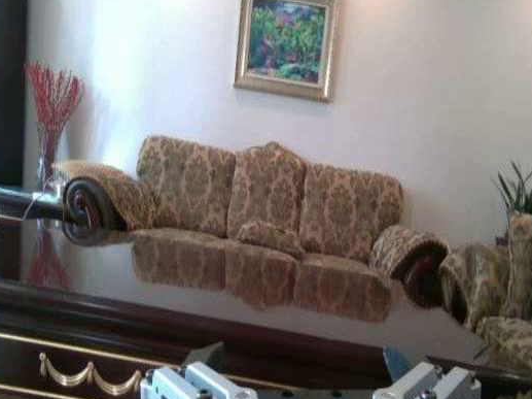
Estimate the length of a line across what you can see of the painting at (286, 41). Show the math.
True size ≈ 80.1 cm
Edge pixels: (239, 38), (335, 46)
Apparent size = √((335 − 239)² + (46 − 38)²) = 96 px
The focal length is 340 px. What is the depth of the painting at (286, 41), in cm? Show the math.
Distance from the camera = focal length × true size ÷ apparent size = 340 × 80.1 ÷ 96 = 283.7 cm
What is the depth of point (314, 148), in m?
2.836
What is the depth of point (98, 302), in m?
0.758
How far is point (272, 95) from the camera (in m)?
2.822
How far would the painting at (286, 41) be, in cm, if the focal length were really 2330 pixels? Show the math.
Distance from the camera = focal length × true size ÷ apparent size = 2330 × 80.1 ÷ 96 = 1944.1 cm
